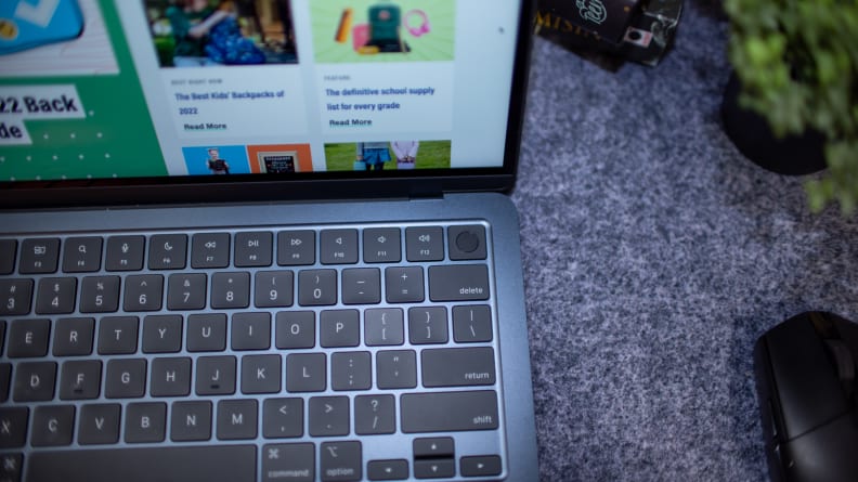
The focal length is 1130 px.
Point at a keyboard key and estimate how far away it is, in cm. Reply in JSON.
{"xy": [449, 412], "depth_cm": 48.4}
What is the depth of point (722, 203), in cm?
55.2
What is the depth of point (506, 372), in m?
0.49
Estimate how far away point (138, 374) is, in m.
0.49
